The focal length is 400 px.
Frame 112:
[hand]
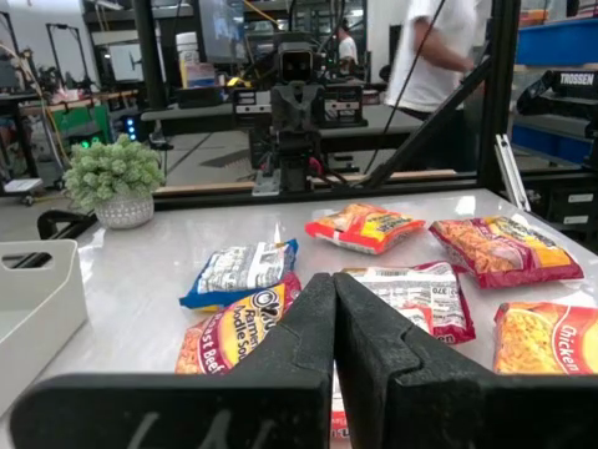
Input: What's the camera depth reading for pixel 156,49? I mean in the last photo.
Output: 42.1 inches
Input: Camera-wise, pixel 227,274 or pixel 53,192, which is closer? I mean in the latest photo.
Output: pixel 227,274
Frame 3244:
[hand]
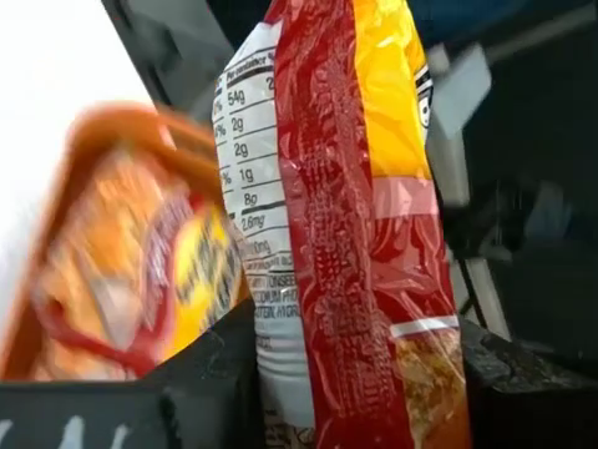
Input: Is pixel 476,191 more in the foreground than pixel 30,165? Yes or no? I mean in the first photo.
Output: yes
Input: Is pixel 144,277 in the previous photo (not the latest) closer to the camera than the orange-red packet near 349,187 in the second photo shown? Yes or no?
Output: no
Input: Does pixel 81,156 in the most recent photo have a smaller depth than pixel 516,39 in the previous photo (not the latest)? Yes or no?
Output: yes
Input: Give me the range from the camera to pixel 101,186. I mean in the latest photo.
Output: 8.5 inches
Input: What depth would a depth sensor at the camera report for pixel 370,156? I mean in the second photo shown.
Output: 2.4 inches
